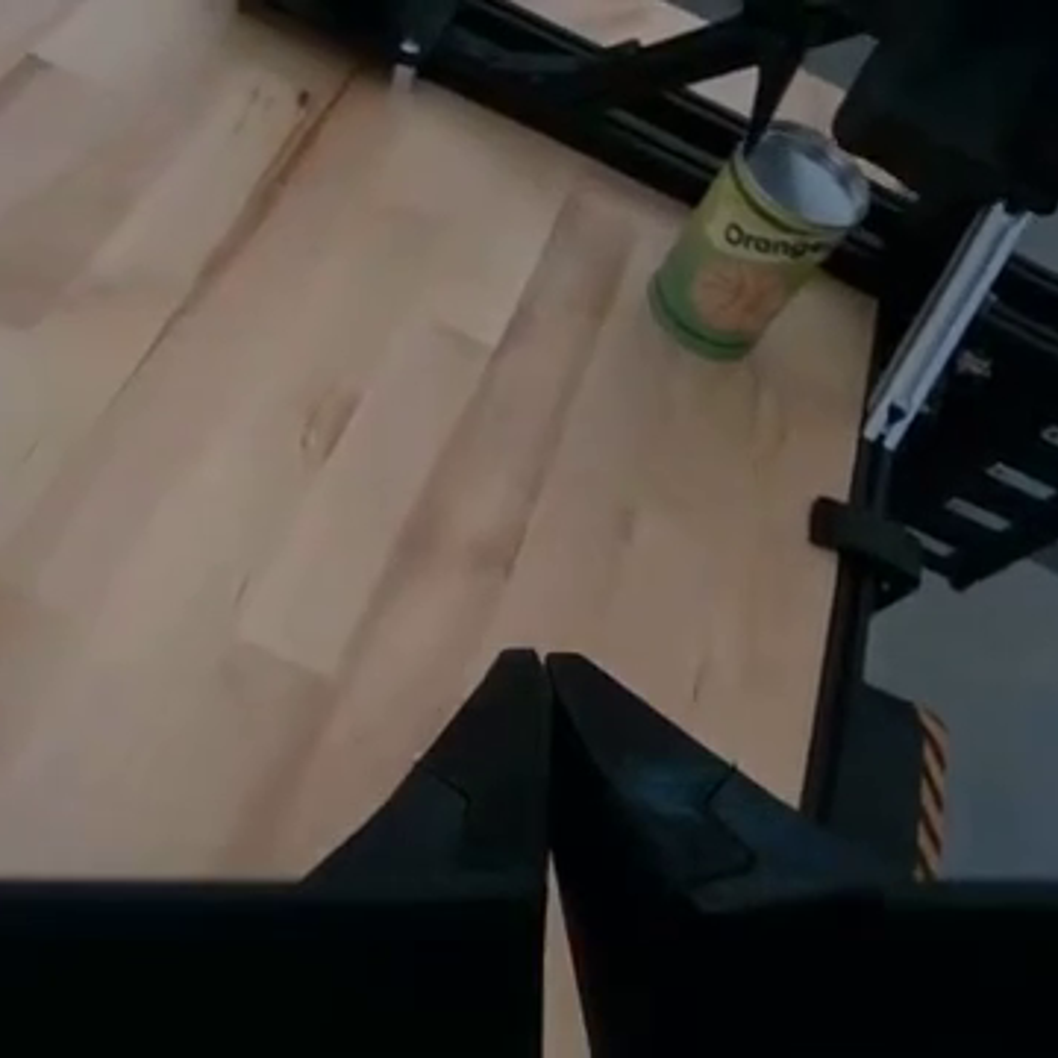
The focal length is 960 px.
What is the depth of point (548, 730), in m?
0.08
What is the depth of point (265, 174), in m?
0.48
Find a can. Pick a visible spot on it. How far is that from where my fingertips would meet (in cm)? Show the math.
Where the fingertips would meet: at (556, 705), depth ≈ 11.0 cm
Can: at (786, 201), depth ≈ 43.3 cm
Ahead = object depth - fingertip depth = 43.3 - 11.0 = 32.3 cm
Right of the fingertips ≈ 13.5 cm
Down from the fingertips ≈ -17.3 cm
Distance = √(ahead² + right² + down²) = √(32.3² + 13.5² + (-17.3)²) = 39.0 cm
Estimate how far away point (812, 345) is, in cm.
54.1
